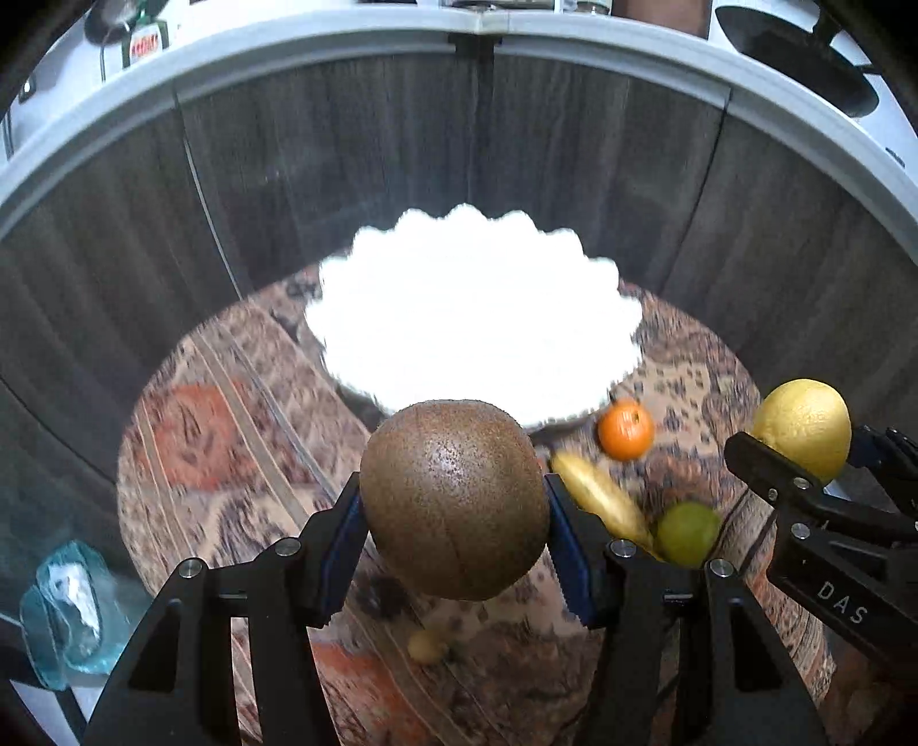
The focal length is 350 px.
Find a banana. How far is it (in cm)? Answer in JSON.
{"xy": [603, 497], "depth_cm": 22.1}
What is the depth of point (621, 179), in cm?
36.4
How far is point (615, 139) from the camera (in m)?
0.33
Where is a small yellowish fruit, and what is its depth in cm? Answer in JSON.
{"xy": [428, 646], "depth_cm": 16.8}
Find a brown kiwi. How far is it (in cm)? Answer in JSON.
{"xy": [454, 500], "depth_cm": 8.5}
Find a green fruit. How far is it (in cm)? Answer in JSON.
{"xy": [686, 534], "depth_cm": 18.8}
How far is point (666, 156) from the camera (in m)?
0.30
